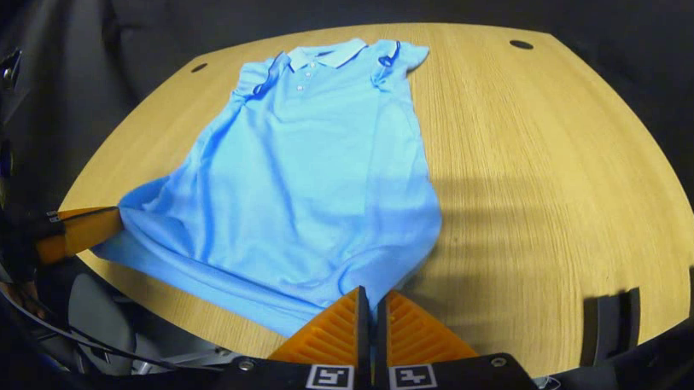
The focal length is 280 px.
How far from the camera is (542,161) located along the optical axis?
0.718 feet

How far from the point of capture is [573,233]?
0.551 feet

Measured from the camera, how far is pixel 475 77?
0.332m

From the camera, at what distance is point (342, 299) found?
0.131 m

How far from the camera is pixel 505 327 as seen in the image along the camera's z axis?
0.144 meters

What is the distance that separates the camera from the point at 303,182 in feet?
0.855

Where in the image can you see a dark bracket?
(609, 327)

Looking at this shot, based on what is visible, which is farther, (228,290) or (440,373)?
(228,290)

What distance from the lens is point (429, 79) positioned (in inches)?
13.49

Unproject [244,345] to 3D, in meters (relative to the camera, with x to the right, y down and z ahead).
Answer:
(-0.081, 0.132, 0.170)

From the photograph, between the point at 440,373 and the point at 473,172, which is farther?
the point at 473,172

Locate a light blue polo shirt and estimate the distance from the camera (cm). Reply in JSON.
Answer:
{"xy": [306, 177], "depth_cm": 26.4}

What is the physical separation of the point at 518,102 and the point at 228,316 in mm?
410

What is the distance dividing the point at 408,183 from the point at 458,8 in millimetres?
562

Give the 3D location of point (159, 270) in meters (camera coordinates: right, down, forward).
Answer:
(-0.184, 0.086, 0.211)

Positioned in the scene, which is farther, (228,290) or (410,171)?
(410,171)

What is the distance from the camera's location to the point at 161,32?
0.510 m

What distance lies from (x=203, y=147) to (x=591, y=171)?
453 millimetres

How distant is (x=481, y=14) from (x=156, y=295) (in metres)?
0.819
